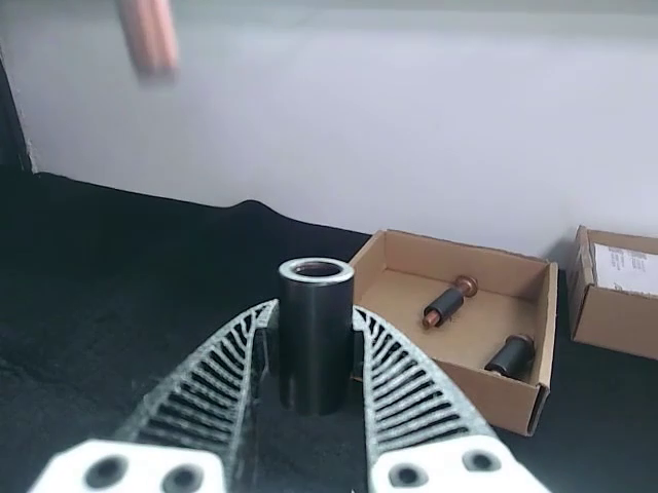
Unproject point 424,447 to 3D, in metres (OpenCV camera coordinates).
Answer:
(0.017, 0.035, 0.080)

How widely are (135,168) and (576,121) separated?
0.518 metres

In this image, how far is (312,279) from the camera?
11.5 centimetres

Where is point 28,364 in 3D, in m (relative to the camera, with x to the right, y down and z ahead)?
(-0.208, 0.087, 0.328)

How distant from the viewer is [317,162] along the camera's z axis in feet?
1.677

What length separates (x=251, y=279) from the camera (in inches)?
16.81

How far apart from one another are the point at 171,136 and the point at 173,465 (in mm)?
558

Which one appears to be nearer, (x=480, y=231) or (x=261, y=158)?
(x=480, y=231)

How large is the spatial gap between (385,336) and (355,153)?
0.391 meters

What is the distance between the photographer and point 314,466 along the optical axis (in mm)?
260

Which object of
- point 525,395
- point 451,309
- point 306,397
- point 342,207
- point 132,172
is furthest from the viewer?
point 132,172

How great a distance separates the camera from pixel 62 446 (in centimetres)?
26.7

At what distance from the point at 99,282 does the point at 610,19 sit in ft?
1.570

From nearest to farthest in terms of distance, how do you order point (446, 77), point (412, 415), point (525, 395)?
point (412, 415)
point (525, 395)
point (446, 77)

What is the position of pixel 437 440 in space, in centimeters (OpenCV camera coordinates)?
(2.0, 3.5, 8.2)

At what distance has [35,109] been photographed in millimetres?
659

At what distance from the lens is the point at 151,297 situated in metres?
0.401

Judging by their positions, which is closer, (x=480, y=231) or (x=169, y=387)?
(x=169, y=387)

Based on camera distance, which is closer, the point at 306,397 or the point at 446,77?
the point at 306,397

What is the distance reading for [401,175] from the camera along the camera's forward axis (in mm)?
477

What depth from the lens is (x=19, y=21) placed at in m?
0.610

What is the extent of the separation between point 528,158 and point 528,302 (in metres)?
0.130

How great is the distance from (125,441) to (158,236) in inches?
17.86
